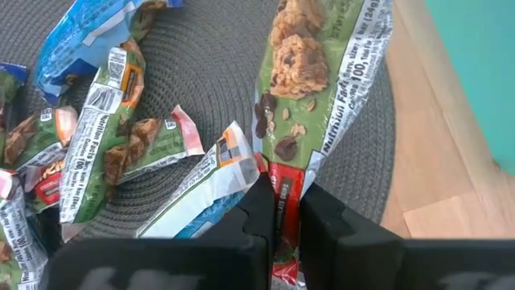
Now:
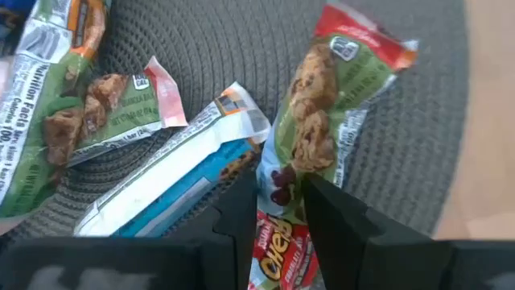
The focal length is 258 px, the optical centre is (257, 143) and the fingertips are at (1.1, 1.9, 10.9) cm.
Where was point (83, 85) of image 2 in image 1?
[128, 127]
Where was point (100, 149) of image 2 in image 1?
[139, 172]
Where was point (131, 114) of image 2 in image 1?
[164, 147]
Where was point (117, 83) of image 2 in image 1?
[153, 125]
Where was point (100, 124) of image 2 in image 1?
[140, 154]
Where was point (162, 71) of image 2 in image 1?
[184, 115]
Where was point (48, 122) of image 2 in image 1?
[107, 155]
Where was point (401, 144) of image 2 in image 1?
[354, 160]
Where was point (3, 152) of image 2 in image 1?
[78, 176]
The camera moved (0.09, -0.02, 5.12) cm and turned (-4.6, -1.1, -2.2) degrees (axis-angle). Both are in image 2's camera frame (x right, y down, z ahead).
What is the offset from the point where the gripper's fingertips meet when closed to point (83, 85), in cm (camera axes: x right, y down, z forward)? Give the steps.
Same point in image 1: (128, 127)
Lens distortion: small
Corrected for the turn = (128, 127) rotated by (4.6, 1.1, 2.2) degrees = (134, 101)
Parallax in x = 134 − 83 = 51 px
Pixels from centre = 134 − 257 = -123 px
Depth = (focal length × move right − pixels from centre × move ahead) / parallax = (258 × 0.09 − (-123) × 5.12) / 51 = (23.22 − (-629.76)) / 51 = 652.98 / 51 = 12.8 cm
Right of the camera = (x − centre x) × depth / focal length = (83 − 257) × 12.8 / 258 = -8.6 cm
Down from the camera = (y − centre y) × depth / focal length = (85 − 143) × 12.8 / 258 = -2.9 cm
Offset = (right, down, depth) − fingertips = (-8.6, -2.9, 12.8) − (1.1, 1.9, 10.9) = (-9.7, -4.8, 1.9) cm
If I closed now, would that point be between the fingertips? no
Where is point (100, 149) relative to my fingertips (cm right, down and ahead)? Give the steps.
Same point in image 1: (139, 172)
Lens distortion: small
Corrected for the turn = (139, 172) rotated by (4.6, 1.1, 2.2) degrees = (145, 147)
Parallax in x = 145 − 100 = 45 px
Pixels from centre = 145 − 257 = -112 px
Depth = (focal length × move right − pixels from centre × move ahead) / parallax = (258 × 0.09 − (-112) × 5.12) / 45 = (23.22 − (-573.44)) / 45 = 596.66 / 45 = 13.3 cm
Right of the camera = (x − centre x) × depth / focal length = (100 − 257) × 13.3 / 258 = -8.1 cm
Down from the camera = (y − centre y) × depth / focal length = (149 − 143) × 13.3 / 258 = 0.3 cm
Offset = (right, down, depth) − fingertips = (-8.1, 0.3, 13.3) − (1.1, 1.9, 10.9) = (-9.2, -1.6, 2.4) cm
If I closed now, would that point be between the fingertips? no
